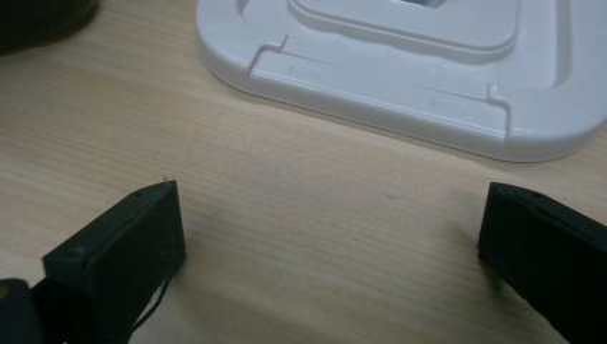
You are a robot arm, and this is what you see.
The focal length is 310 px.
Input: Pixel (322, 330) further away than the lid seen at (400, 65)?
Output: no
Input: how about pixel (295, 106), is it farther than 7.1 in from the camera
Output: no
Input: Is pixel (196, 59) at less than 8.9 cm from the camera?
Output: no
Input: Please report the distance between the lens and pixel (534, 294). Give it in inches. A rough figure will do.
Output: 3 in or so.
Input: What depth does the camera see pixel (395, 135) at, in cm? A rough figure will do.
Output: It's about 12 cm away.
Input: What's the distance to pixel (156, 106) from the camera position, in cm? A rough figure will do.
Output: Depth: 12 cm.
